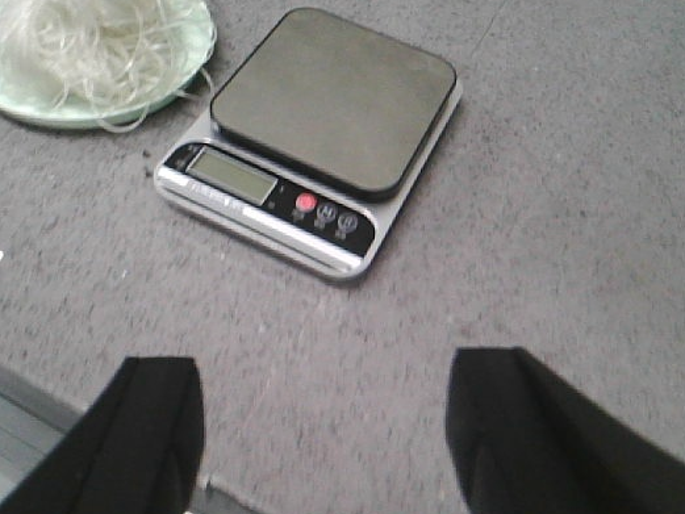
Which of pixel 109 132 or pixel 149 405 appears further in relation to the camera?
pixel 109 132

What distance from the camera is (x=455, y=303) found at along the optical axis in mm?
407

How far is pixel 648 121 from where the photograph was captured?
0.523m

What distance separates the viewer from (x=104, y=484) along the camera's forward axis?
0.081 m

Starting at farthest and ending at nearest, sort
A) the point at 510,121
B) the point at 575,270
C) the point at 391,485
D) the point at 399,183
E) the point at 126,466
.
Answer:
the point at 510,121 → the point at 575,270 → the point at 399,183 → the point at 391,485 → the point at 126,466

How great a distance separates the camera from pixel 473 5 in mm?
572

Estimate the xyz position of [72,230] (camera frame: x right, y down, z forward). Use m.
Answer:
(-0.166, -0.016, 0.393)

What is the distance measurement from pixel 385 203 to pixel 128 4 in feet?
0.714

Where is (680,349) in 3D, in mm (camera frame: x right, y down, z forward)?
(207, 56, 415)

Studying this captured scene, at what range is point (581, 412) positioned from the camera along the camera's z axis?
0.091m

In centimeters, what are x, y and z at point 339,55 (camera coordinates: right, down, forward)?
(-0.2, -14.4, 45.8)

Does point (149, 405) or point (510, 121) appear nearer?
point (149, 405)

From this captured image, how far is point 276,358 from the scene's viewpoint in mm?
370

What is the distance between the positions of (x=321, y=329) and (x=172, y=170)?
137 millimetres

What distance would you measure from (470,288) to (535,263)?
52 mm

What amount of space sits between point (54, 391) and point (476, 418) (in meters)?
0.303

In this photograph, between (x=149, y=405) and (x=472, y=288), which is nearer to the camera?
(x=149, y=405)

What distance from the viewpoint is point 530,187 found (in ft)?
1.535

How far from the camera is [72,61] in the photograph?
40.8cm

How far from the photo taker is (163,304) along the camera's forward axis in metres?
0.376

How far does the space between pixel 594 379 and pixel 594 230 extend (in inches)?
4.37

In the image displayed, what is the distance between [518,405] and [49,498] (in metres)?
0.065

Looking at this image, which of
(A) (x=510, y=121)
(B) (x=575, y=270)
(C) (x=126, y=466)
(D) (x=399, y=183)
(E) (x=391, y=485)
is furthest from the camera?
(A) (x=510, y=121)
